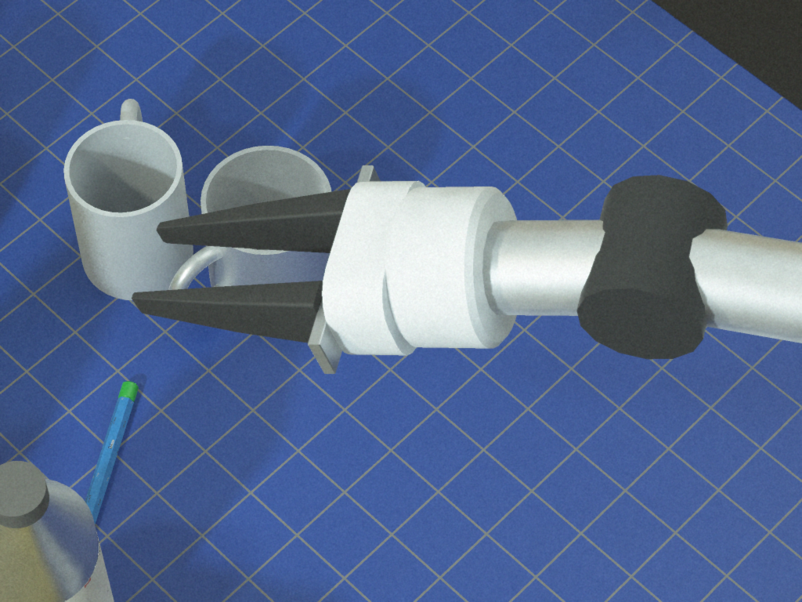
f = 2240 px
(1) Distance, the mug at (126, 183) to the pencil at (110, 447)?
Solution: About 0.17 meters.
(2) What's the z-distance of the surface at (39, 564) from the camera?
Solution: About 1.10 meters.
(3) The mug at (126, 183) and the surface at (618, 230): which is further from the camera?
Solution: The mug at (126, 183).
